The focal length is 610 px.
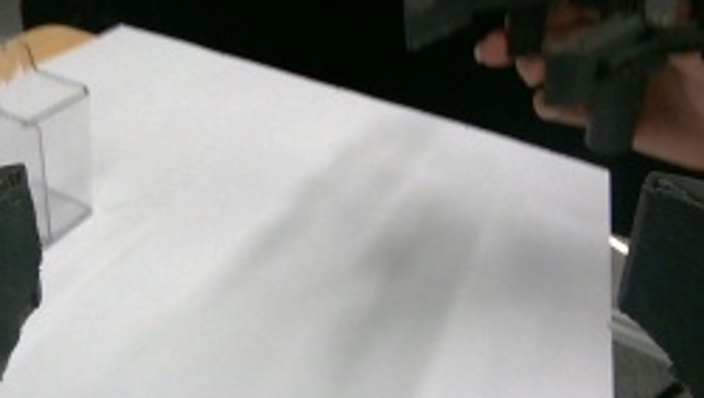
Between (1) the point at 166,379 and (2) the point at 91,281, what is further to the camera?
(2) the point at 91,281

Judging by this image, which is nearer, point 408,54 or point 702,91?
point 702,91

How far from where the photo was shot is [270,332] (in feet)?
1.08

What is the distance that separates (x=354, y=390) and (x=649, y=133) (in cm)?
21.9

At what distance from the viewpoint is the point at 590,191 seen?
526 mm

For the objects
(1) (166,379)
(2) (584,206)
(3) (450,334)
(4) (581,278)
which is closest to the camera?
(1) (166,379)

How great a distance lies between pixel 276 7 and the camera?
1335mm

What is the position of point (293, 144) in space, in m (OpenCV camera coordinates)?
(-0.049, -0.045, 0.494)

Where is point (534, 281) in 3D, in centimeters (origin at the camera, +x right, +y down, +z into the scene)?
(11.5, 5.3, 41.3)

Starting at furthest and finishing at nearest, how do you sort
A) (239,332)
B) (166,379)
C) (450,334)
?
1. (450,334)
2. (239,332)
3. (166,379)

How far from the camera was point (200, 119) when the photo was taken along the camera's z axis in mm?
500

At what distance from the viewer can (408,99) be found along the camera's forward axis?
1.33m

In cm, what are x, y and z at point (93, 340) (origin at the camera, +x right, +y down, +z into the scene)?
(-13.1, 7.2, 29.7)

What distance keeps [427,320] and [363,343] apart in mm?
46

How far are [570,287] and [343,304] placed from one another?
0.15 meters

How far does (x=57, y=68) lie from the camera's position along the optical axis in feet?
1.74

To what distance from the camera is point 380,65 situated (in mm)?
1317

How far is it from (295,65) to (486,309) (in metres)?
1.10

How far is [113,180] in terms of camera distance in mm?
407

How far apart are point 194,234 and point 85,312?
9.0 centimetres

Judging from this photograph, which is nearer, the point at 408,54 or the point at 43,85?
the point at 43,85

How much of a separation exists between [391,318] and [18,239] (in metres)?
0.30

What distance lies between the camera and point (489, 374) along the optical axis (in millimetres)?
338
